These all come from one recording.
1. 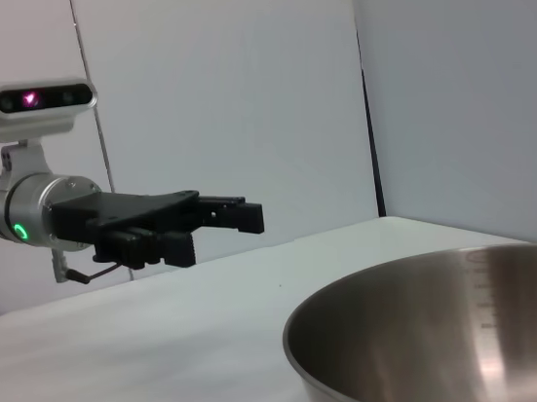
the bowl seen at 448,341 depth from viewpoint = 0.39m
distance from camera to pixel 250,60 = 0.86m
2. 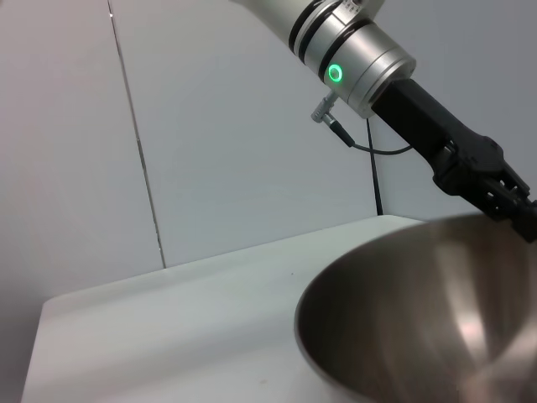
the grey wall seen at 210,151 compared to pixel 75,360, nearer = Pixel 75,360
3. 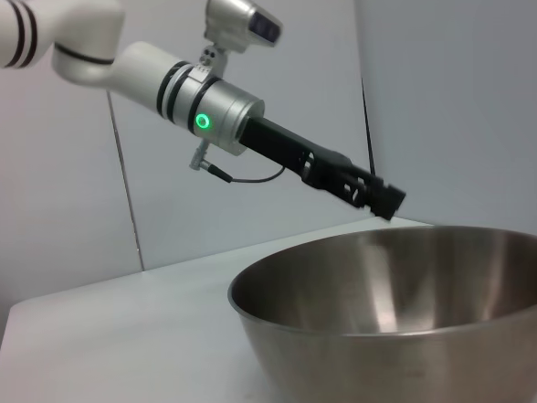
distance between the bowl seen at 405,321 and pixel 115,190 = 0.49m
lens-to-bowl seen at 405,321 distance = 0.47m
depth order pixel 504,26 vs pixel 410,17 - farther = Pixel 410,17
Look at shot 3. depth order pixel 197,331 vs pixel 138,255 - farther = Pixel 138,255
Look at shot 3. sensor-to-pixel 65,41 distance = 0.47m
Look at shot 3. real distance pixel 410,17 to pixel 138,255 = 0.53m
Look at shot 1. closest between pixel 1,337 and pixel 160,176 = Pixel 1,337
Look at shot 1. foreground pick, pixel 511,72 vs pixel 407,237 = Pixel 511,72
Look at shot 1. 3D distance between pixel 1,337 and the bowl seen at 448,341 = 0.52m
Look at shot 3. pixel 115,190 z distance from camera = 0.80m
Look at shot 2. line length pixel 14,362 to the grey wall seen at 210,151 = 0.44m
